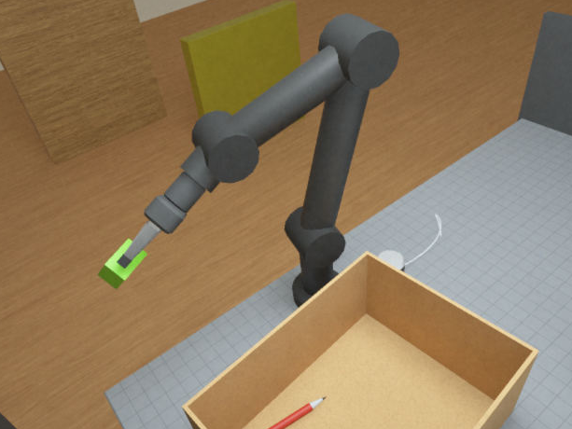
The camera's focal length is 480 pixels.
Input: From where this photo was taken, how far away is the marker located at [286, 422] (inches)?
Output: Estimated at 30.8 inches.
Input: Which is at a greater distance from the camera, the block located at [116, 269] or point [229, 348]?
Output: It's point [229, 348].
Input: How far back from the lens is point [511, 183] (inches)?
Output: Close to 47.8 inches.
